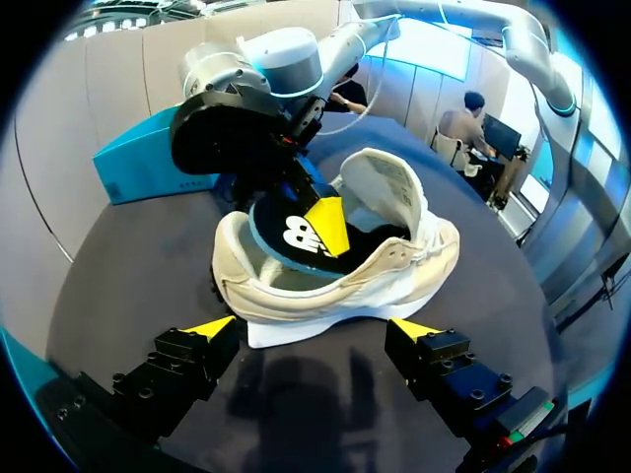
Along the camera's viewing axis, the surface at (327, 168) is 42.2 cm out.
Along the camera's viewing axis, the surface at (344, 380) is 16.2 cm out.
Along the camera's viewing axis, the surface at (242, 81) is 16.1 cm out.
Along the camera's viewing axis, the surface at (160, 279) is 21.9 cm out.
